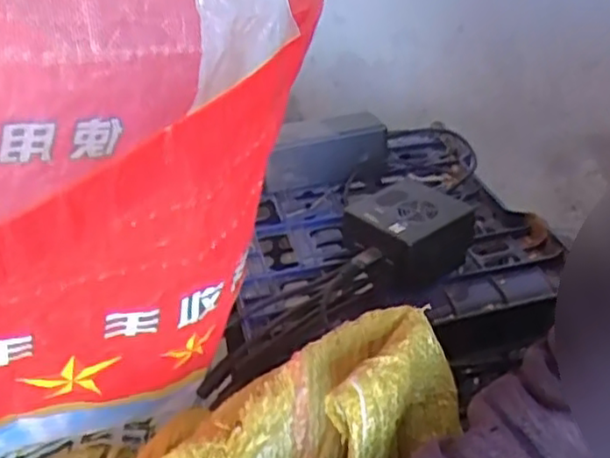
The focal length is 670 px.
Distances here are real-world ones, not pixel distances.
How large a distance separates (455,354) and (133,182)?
342mm

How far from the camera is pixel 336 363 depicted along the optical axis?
0.362m

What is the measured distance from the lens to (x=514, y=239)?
0.587 meters

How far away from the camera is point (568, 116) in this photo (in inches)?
35.22

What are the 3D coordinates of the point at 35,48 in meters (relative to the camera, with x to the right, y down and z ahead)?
(-0.125, -0.083, 0.316)

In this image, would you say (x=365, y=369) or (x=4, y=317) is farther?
(x=365, y=369)

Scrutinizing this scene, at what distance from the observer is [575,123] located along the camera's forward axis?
89.0 centimetres

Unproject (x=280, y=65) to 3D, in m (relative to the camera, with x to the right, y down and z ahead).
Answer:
(-0.012, -0.078, 0.321)

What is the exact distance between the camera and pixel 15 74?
31.9 centimetres

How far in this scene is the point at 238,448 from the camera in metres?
0.316

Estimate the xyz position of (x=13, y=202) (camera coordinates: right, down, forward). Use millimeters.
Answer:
(-157, -14, 369)

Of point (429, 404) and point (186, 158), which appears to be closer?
point (186, 158)

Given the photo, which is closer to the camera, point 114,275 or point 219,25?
point 114,275

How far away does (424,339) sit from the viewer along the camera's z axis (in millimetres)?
366

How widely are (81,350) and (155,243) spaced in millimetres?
87

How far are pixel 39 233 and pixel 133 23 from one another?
17.3cm

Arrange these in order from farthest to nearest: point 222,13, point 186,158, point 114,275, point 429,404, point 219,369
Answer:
point 219,369 > point 222,13 > point 429,404 > point 114,275 > point 186,158

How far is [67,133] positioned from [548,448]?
277mm

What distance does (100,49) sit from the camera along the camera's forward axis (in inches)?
13.58

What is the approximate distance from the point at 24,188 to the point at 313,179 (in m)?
0.327

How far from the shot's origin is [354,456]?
0.307 metres

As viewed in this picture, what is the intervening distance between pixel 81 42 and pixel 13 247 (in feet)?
0.491

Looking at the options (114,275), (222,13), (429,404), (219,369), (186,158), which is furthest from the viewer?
(219,369)
